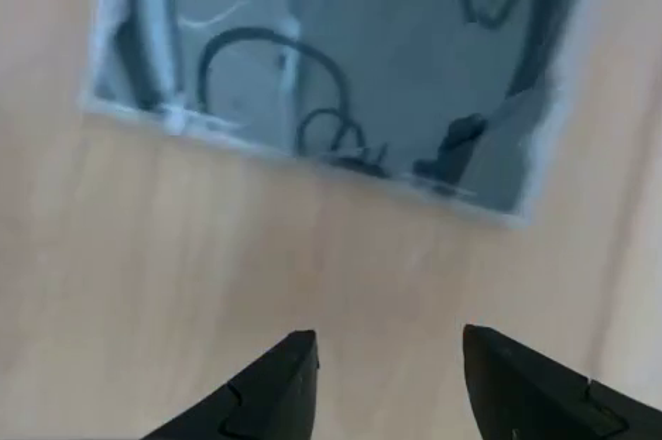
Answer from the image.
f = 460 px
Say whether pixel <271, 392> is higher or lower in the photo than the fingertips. Lower.
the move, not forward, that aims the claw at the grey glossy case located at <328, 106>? 0.6 in left and 2.0 in up.
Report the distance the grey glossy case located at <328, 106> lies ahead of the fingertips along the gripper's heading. 1.5 in.
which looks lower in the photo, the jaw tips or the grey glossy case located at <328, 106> The jaw tips.
